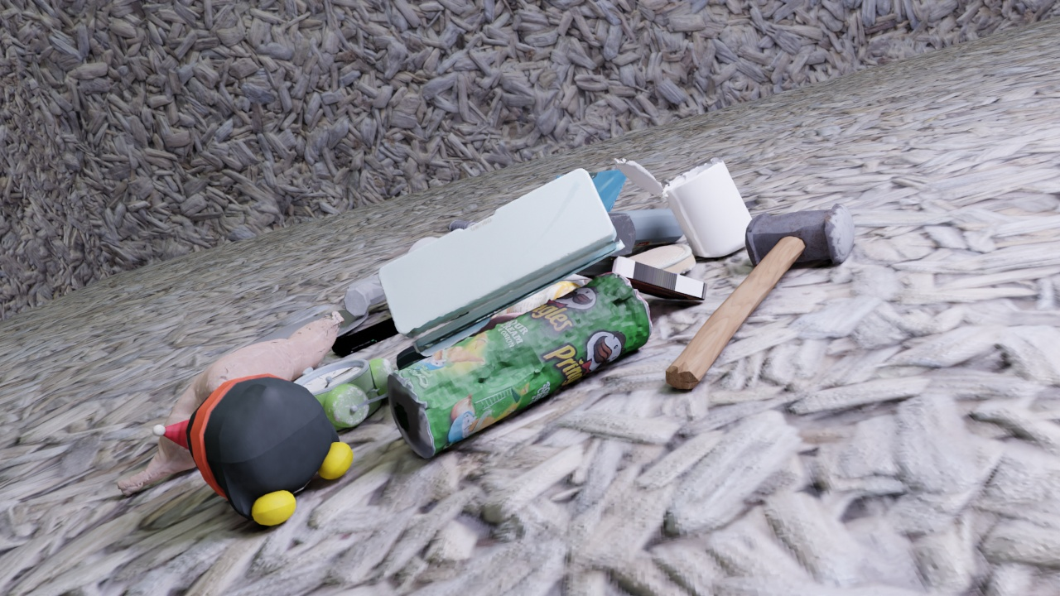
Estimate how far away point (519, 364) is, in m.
0.580
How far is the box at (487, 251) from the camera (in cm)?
65.1
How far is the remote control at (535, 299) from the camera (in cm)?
80.2
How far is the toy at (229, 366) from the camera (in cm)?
77.9
